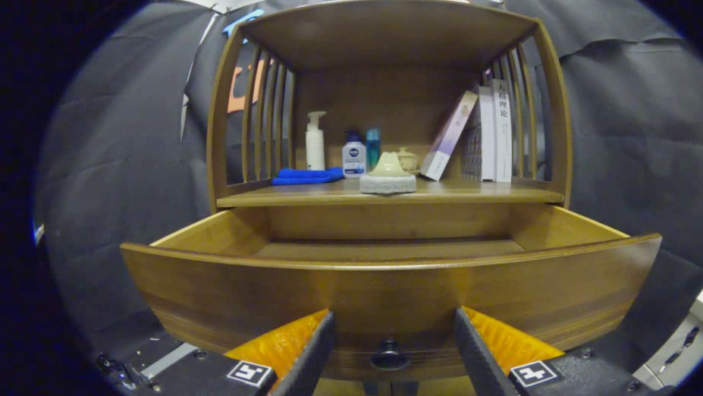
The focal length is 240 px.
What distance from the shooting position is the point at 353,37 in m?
0.412

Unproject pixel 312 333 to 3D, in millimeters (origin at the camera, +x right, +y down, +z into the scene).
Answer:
(-25, 83, 113)

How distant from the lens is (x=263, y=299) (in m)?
0.145

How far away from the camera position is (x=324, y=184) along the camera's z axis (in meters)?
0.473

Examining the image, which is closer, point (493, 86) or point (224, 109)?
point (224, 109)

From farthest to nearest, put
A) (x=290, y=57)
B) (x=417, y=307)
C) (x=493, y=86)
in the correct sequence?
(x=290, y=57)
(x=493, y=86)
(x=417, y=307)

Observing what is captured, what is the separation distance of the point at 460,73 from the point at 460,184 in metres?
0.421

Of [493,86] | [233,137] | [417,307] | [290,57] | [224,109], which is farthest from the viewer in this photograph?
[233,137]

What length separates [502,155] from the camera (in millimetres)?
424

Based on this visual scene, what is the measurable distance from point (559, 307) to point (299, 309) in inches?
7.59

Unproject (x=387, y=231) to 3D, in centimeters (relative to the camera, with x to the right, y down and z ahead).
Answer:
(6.5, 6.9, 43.7)

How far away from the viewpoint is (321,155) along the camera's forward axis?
0.588m

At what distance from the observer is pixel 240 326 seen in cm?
15.5

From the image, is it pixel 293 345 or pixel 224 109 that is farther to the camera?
pixel 224 109

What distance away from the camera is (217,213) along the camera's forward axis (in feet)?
1.064

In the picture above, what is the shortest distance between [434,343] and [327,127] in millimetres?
623

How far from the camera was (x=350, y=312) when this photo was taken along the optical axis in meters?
0.136

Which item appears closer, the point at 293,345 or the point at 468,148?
the point at 293,345

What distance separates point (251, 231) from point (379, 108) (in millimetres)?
466

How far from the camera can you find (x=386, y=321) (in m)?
0.134

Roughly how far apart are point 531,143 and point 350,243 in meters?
0.391

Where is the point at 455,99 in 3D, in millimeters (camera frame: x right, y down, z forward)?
(266, -314, 569)

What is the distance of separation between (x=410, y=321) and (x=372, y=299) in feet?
0.102
